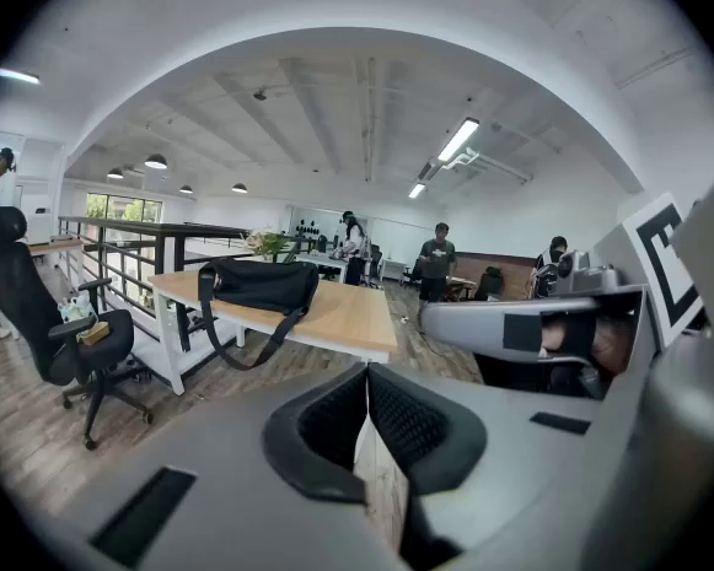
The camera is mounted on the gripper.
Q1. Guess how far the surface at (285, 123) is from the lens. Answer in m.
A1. 3.166 meters.

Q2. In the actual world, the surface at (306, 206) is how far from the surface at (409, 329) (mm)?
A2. 4945 millimeters.

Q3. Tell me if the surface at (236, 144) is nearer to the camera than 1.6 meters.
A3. No.

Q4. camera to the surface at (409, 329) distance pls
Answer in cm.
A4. 274.8 centimeters.

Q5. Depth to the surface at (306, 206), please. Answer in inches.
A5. 220.0 inches.

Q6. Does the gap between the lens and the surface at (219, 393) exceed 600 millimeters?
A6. Yes.

